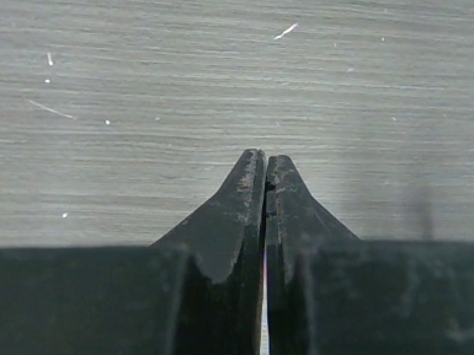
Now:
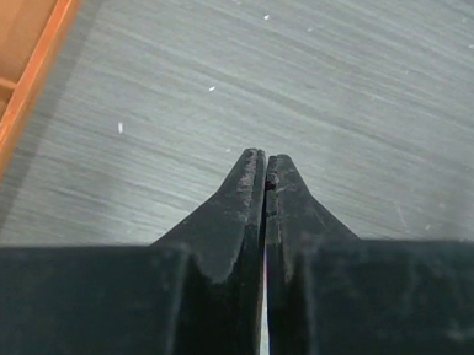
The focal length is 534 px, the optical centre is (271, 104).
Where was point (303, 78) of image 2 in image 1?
[161, 170]
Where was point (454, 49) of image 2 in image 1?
[330, 80]
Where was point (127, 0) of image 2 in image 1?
out of view
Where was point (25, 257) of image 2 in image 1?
on the gripper
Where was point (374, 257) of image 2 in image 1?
on the gripper
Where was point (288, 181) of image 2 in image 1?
on the gripper
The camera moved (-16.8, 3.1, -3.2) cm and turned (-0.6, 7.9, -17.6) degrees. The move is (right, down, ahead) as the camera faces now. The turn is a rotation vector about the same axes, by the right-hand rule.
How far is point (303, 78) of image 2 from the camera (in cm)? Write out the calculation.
Same point in image 1: (161, 170)
Lens distortion: small
Without the rotation = (161, 170) rotated by (0.6, -7.9, 17.6) degrees = (68, 118)
Parallax in x = 68 - 303 = -235 px
Pixels from centre = 68 - 271 = -203 px
Depth = (focal length * move right - pixels from centre * move ahead) / parallax = (534 * (-16.8) - (-203) * (-3.2)) / (-235) = (-8971.2 - 649.6) / (-235) = -9620.8 / (-235) = 40.9 cm
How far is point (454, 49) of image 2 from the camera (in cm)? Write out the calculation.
Same point in image 1: (330, 80)
Lens distortion: small
Without the rotation = (330, 80) rotated by (0.6, -7.9, 17.6) degrees = (263, 82)
Parallax in x = 263 - 454 = -191 px
Pixels from centre = 263 - 271 = -8 px
Depth = (focal length * move right - pixels from centre * move ahead) / parallax = (534 * (-16.8) - (-8) * (-3.2)) / (-191) = (-8971.2 - 25.6) / (-191) = -8996.8 / (-191) = 47.1 cm
